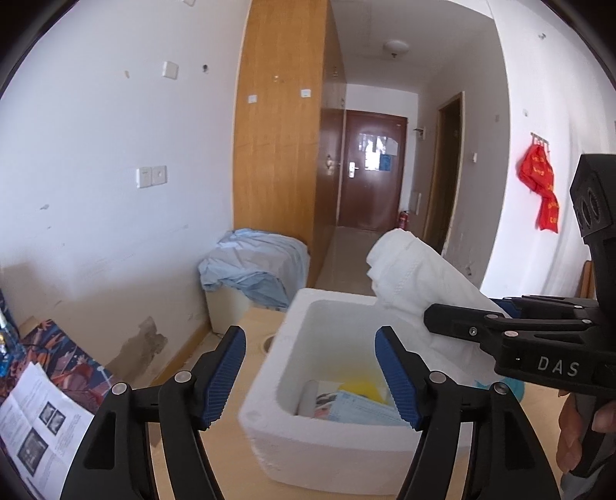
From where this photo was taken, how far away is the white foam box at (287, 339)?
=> About 20.2 cm.
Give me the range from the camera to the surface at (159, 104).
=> I'd estimate 71.8 cm.
